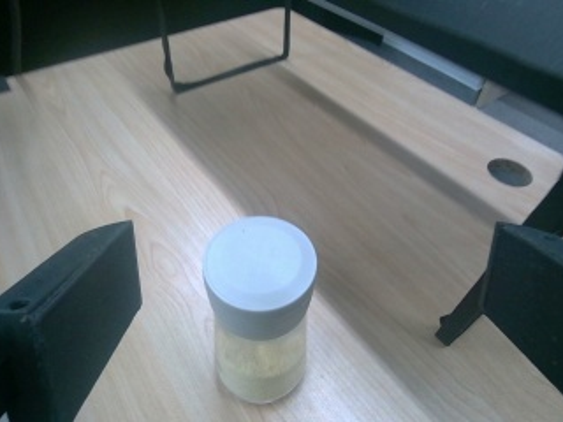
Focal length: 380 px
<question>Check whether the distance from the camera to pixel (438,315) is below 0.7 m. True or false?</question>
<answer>true</answer>
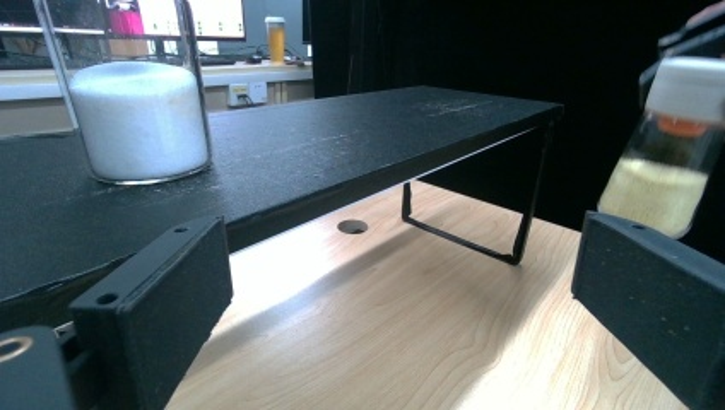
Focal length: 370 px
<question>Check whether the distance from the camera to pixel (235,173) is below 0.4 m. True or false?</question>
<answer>true</answer>
